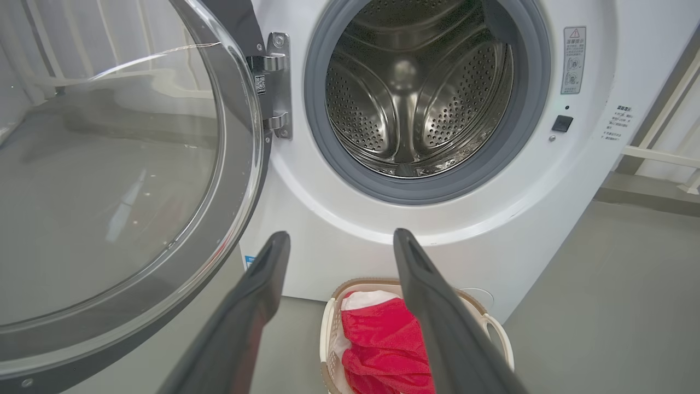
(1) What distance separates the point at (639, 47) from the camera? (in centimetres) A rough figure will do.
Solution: 30 centimetres.
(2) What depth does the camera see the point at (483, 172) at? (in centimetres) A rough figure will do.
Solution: 43 centimetres.
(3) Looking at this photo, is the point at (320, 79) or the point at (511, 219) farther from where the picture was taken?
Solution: The point at (511, 219).
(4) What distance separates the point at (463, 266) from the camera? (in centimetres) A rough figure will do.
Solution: 51 centimetres.
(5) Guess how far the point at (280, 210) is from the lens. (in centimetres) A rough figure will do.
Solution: 48 centimetres.
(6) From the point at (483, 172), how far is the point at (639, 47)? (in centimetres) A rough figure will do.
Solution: 24 centimetres.
